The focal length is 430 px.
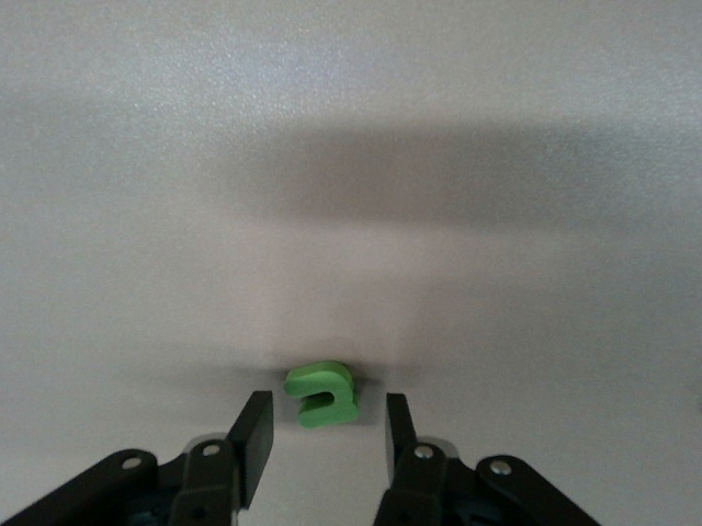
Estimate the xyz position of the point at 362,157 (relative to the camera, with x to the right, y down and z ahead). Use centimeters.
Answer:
(0.3, -3.6, 13.7)

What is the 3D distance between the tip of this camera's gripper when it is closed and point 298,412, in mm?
13

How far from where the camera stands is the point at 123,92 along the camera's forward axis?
13.3 cm

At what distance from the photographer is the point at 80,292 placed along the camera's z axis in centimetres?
15.4

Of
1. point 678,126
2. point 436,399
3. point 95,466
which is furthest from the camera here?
point 436,399

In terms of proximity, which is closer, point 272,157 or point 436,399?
point 272,157

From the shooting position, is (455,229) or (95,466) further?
(455,229)

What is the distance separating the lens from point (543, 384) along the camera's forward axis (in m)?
0.16

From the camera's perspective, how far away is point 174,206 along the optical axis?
14.3 centimetres

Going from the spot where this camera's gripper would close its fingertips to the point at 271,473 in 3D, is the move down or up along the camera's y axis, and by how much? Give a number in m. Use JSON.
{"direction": "down", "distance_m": 0.024}

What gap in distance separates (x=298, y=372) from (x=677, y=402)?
0.14 meters

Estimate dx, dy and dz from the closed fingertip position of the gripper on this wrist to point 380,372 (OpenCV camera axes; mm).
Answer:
(20, -23, -5)

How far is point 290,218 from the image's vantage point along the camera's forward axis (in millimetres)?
143

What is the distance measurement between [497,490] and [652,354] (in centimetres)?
9.5

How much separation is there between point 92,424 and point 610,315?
0.20 m

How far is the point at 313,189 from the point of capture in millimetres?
140

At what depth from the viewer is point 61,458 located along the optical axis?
0.18 metres

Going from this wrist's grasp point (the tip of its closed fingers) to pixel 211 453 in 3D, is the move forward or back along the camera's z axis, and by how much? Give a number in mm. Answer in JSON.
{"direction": "back", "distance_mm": 50}

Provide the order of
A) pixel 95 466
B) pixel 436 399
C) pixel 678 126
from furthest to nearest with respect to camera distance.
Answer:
pixel 436 399 → pixel 678 126 → pixel 95 466

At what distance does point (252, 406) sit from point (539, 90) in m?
0.14

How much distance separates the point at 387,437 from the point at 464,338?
44mm

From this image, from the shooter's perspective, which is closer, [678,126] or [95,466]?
[95,466]

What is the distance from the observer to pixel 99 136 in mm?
137

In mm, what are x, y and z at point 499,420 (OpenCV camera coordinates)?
(56, 59, 165)

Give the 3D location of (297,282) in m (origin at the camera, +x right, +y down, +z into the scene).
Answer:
(-0.020, 0.005, 0.150)

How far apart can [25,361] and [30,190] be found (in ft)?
0.22

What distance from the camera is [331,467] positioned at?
0.570 ft
